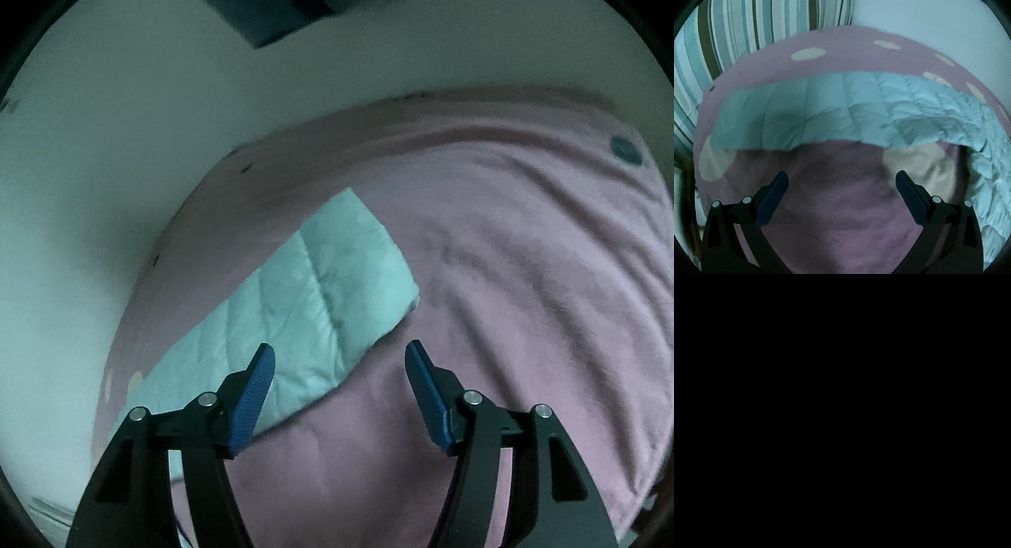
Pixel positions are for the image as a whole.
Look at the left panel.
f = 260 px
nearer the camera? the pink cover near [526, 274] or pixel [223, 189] pink cover near [526, 274]
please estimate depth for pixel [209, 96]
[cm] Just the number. 48.5
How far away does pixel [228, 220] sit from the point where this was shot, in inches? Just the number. 16.0
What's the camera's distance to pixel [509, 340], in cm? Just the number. 11.0
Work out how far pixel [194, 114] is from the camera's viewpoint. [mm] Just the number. 553
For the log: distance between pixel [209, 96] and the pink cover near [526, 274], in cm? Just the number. 76.3
